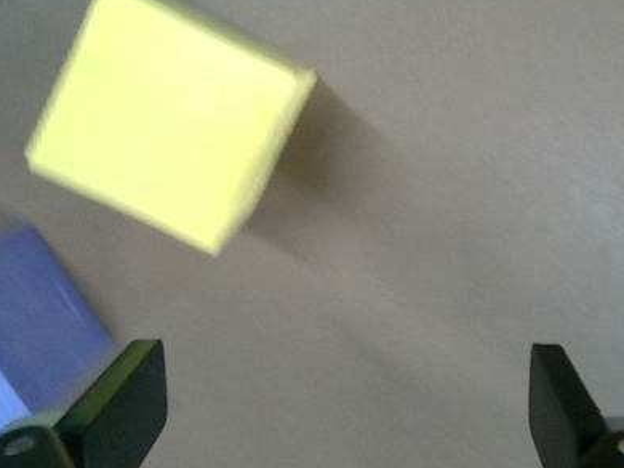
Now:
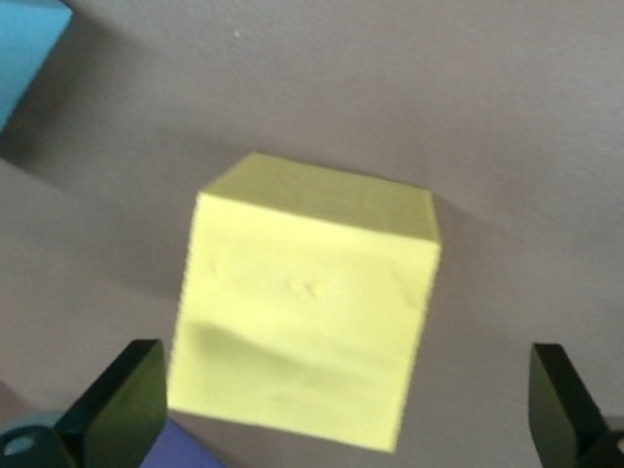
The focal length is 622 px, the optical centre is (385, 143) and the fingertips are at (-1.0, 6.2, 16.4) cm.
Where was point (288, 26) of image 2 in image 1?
out of view
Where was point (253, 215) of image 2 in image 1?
[147, 9]
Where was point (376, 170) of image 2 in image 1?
[275, 43]
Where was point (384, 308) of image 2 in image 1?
[241, 118]
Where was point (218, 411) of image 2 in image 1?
[69, 172]
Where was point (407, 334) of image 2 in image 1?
[255, 145]
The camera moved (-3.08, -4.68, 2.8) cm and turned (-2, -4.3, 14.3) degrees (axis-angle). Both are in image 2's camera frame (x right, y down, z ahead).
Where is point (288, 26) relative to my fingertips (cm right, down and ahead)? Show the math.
Same point in image 1: out of view, so can't triangulate
Estimated depth ≈ 20.8 cm
Right of the camera = (x − centre x) × depth ÷ focal length = (288 − 385) × 20.8 ÷ 622 = -3.2 cm
Down from the camera = (y − centre y) × depth ÷ focal length = (26 − 143) × 20.8 ÷ 622 = -3.9 cm
From the fingertips = (right, down, depth) − fingertips = (-3.2, -3.9, 20.8) − (-1.0, 6.2, 16.4) = (-2.2, -10.1, 4.4) cm
Would the fingertips close on that exact spot? no
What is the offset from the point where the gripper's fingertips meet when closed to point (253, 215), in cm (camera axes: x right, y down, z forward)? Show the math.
Same point in image 1: (147, 9)
Lens distortion: small
With the camera's turn undone = (147, 9) rotated by (2, 4.3, -14.3) degrees = (170, 46)
Shift in y = 46 − 215 = -169 px
Pixels from centre = 46 − 143 = -97 px
Depth = (focal length × move down − pixels from centre × move ahead) ÷ shift = (622 × (-4.68) − (-97) × 2.8) ÷ (-169) = (-2910.96 − (-271.6)) ÷ (-169) = -2639.36 ÷ (-169) = 15.6 cm
Right of the camera = (x − centre x) × depth ÷ focal length = (253 − 385) × 15.6 ÷ 622 = -3.3 cm
Down from the camera = (y − centre y) × depth ÷ focal length = (215 − 143) × 15.6 ÷ 622 = 1.8 cm
From the fingertips = (right, down, depth) − fingertips = (-3.3, 1.8, 15.6) − (-1.0, 6.2, 16.4) = (-2.3, -4.4, -0.8) cm
Would the fingertips close on that exact spot? no
